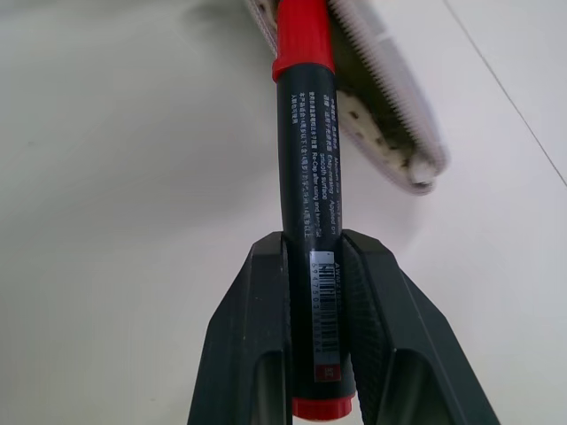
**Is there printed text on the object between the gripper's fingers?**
Yes, there is printed text along its side.

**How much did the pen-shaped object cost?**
The photo doesn't show what it cost, so I can't tell.

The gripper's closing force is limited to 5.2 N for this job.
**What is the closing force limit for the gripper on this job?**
The closing force limit is 5.2 N.

**Distance from camera to the red marker at (306, 158): does it exceed 180 millimetres?**
no

**For this image, determine the depth of the point at (288, 228). Report lengths in mm.**
approx. 86 millimetres

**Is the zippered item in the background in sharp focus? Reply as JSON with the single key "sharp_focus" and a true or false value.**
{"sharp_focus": false}

